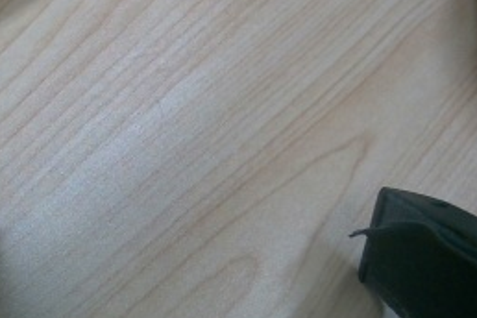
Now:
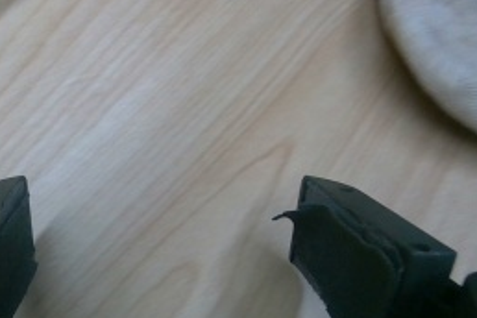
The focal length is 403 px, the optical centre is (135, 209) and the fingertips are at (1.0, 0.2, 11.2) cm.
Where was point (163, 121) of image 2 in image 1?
[231, 102]
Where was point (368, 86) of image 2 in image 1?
[464, 81]
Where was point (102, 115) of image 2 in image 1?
[166, 91]
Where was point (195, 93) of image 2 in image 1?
[267, 76]
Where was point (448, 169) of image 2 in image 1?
out of view
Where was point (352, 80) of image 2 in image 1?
[445, 73]
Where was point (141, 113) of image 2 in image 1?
[209, 92]
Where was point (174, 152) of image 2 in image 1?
[241, 136]
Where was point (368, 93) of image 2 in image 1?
[463, 89]
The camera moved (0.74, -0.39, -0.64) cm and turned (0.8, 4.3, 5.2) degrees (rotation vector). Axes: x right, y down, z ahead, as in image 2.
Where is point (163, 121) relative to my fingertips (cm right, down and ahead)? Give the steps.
In image 1: (231, 102)
Lens distortion: small
Corrected for the turn = (231, 102) rotated by (-0.8, -4.3, -5.2) degrees = (190, 103)
Parallax in x = 190 - 163 = 27 px
Pixels from centre = 190 - 135 = 55 px
Depth = (focal length * move right - pixels from centre * move ahead) / parallax = (403 * 0.74 - 55 * (-0.64)) / 27 = (298.22 - (-35.2)) / 27 = 333.42 / 27 = 12.3 cm
Right of the camera = (x - centre x) * depth / focal length = (163 - 135) * 12.3 / 403 = 0.9 cm
Down from the camera = (y - centre y) * depth / focal length = (121 - 209) * 12.3 / 403 = -2.7 cm
From the fingertips = (right, down, depth) - fingertips = (0.9, -2.7, 12.3) - (1.0, 0.2, 11.2) = (-0.1, -2.9, 1.1) cm
Between the fingers? no
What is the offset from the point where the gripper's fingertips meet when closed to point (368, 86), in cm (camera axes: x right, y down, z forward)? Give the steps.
In image 1: (464, 81)
Lens distortion: small
Corrected for the turn = (464, 81) rotated by (-0.8, -4.3, -5.2) degrees = (403, 68)
Parallax in x = 403 - 368 = 35 px
Pixels from centre = 403 - 135 = 268 px
Depth = (focal length * move right - pixels from centre * move ahead) / parallax = (403 * 0.74 - 268 * (-0.64)) / 35 = (298.22 - (-171.52)) / 35 = 469.74 / 35 = 13.4 cm
Right of the camera = (x - centre x) * depth / focal length = (368 - 135) * 13.4 / 403 = 7.7 cm
Down from the camera = (y - centre y) * depth / focal length = (86 - 209) * 13.4 / 403 = -4.1 cm
From the fingertips = (right, down, depth) - fingertips = (7.7, -4.1, 13.4) - (1.0, 0.2, 11.2) = (6.7, -4.3, 2.2) cm
Between the fingers? no
